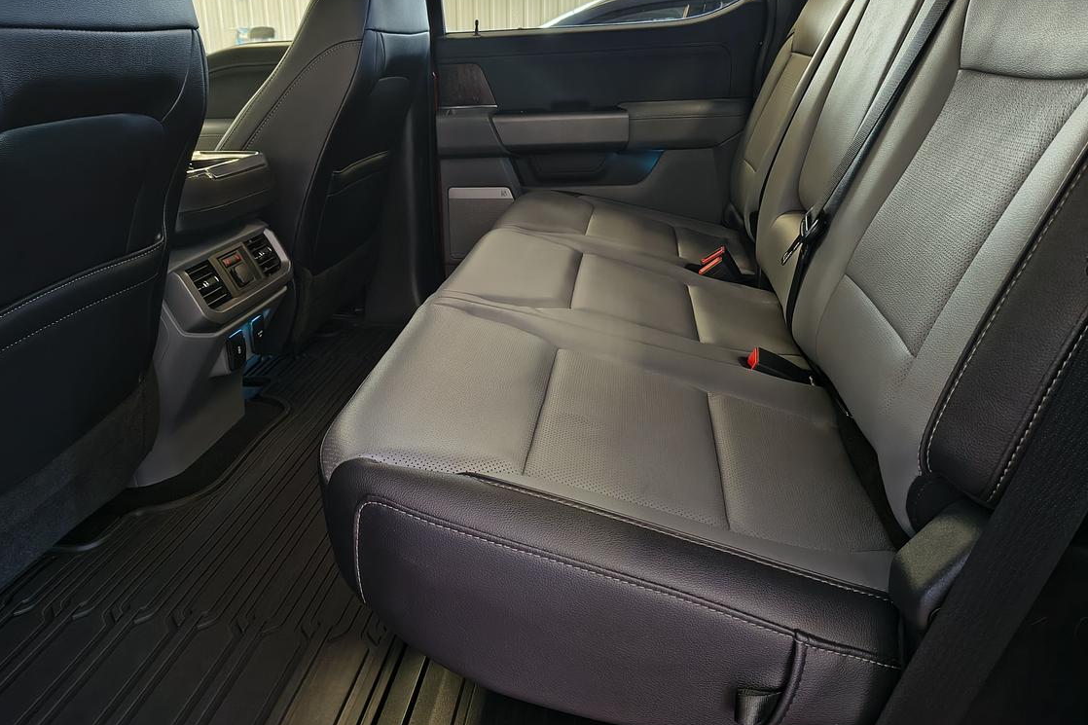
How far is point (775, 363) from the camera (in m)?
1.210
